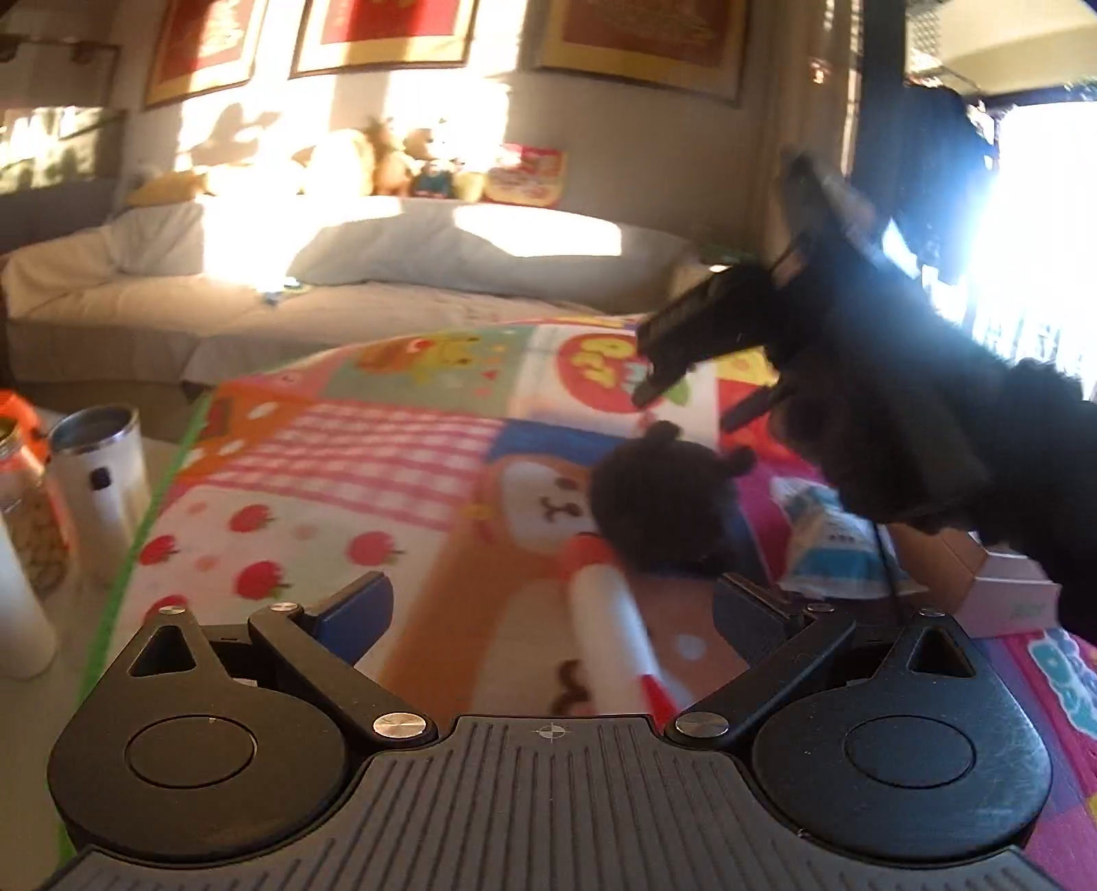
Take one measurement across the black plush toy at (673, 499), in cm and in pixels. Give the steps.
Physical span ~ 8.0 cm
Edge pixels: (591, 483), (734, 512)
Apparent span = sqrt((734 - 591)**2 + (512 - 483)**2) = 146 px
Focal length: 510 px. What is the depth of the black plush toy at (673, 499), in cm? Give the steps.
Distance = focal length * physical span / apparent span = 510 * 8.0 / 146 = 27.9 cm
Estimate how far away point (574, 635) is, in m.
0.235
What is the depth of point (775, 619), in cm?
9.8
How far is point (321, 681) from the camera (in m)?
0.068
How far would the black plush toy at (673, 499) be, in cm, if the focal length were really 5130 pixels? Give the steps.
Distance = focal length * physical span / apparent span = 5130 * 8.0 / 146 = 281.1 cm
